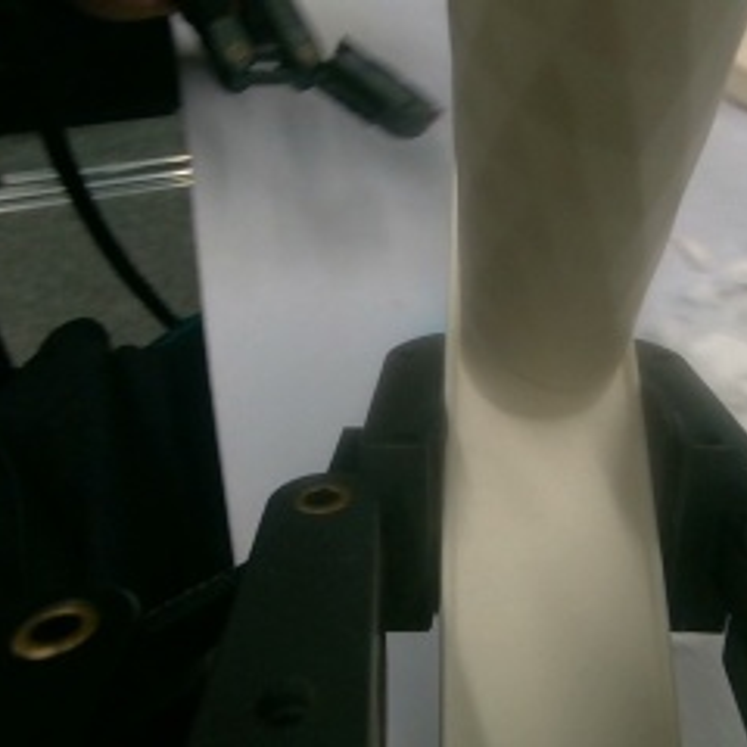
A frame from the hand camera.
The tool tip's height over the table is 0.096 metres.
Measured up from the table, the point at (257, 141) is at 0.000 metres.
